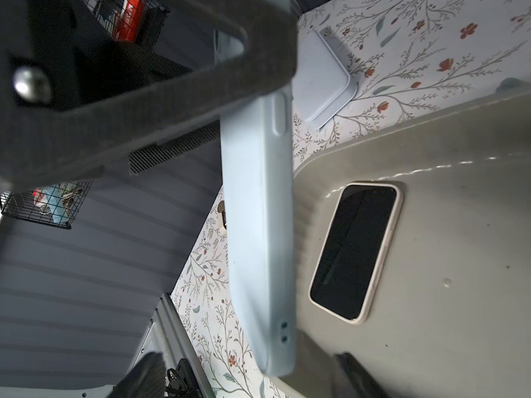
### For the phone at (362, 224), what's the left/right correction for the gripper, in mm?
130 millimeters right, more or less.

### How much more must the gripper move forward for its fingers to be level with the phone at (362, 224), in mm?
It's 213 millimeters.

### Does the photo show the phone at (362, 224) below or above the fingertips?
The phone at (362, 224) appears above the fingertips in the photo.

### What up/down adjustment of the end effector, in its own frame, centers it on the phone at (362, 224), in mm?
Shift 60 millimeters down.

